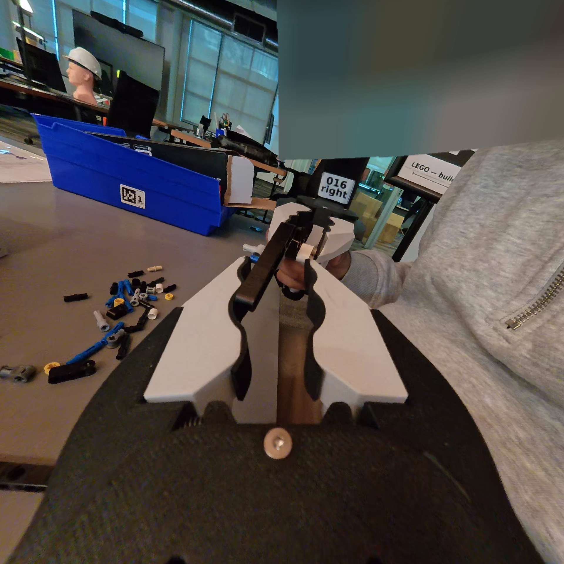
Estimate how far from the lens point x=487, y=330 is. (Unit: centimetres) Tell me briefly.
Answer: The z-distance from the camera to point x=487, y=330 is 16.8 centimetres.
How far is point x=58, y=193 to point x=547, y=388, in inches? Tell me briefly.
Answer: The segment joining point x=58, y=193 and point x=547, y=388 has a length of 23.8 inches.
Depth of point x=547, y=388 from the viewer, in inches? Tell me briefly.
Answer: In camera coordinates, point x=547, y=388 has a depth of 5.0 inches.
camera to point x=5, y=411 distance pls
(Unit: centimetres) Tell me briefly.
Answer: From the lens, point x=5, y=411 is about 13.1 centimetres away.
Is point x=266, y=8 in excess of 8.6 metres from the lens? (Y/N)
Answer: N
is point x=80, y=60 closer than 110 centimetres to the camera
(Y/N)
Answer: N
